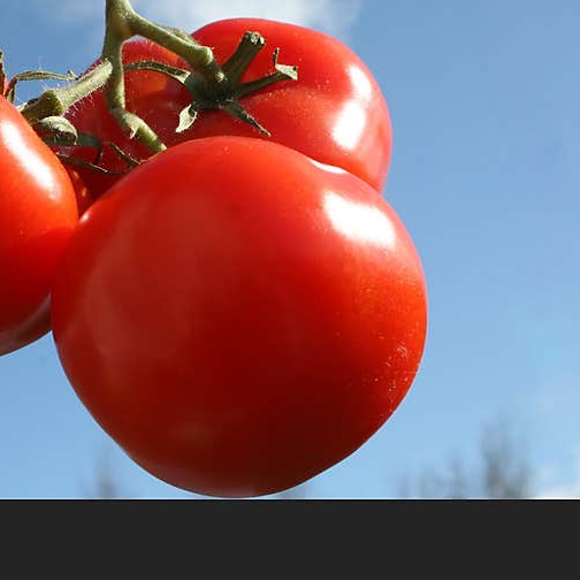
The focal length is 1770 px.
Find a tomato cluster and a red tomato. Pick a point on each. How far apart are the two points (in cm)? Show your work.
Tomato cluster: pixel (137, 281), depth ≈ 32.2 cm
Red tomato: pixel (238, 313), depth ≈ 31.5 cm
Offset in the image plane ≈ 1.9 cm
Depth offset = 32.2 − 31.5 = 0.7 cm
Total distance = √(offset in the image plane² + depth offset²) = √(1.9² + 0.7²) = 2.0 cm
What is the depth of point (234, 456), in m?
0.322
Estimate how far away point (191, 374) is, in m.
0.316
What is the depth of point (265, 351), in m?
0.314
